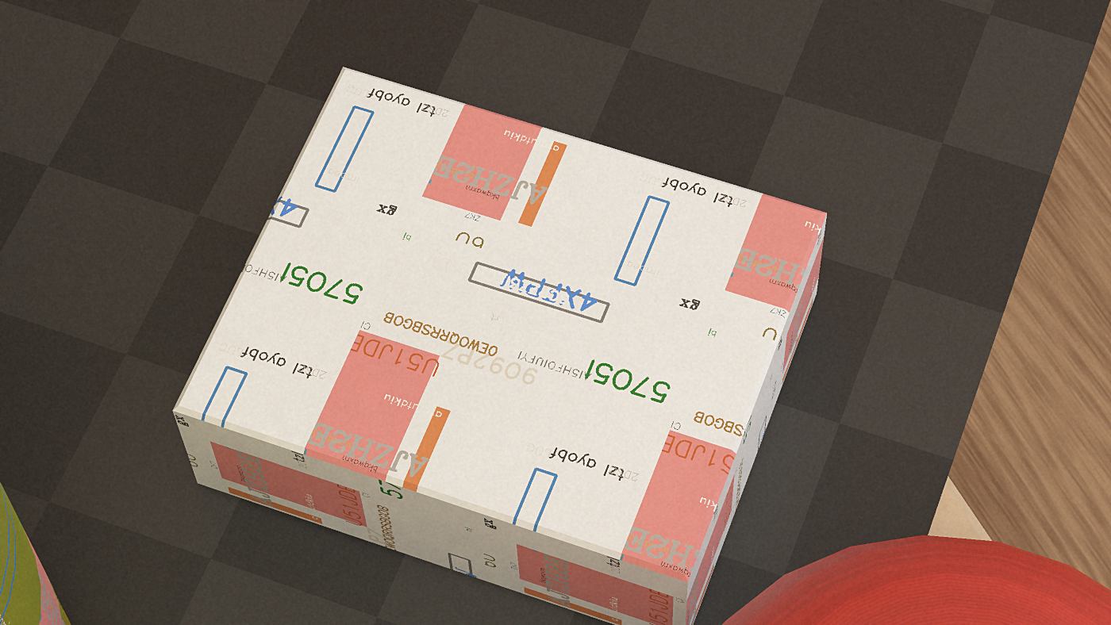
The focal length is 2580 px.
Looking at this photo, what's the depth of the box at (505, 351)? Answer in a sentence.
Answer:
The camera is 40.2 centimetres from the box at (505, 351).
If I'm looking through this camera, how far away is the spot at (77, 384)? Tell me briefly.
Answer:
43.2 centimetres from the camera.
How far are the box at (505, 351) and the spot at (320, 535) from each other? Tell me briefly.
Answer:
Approximately 4.6 centimetres.
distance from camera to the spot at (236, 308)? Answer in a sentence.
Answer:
It's roughly 40.7 centimetres from the lens.
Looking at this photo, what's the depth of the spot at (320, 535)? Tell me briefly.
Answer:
Looks like 41.8 centimetres.
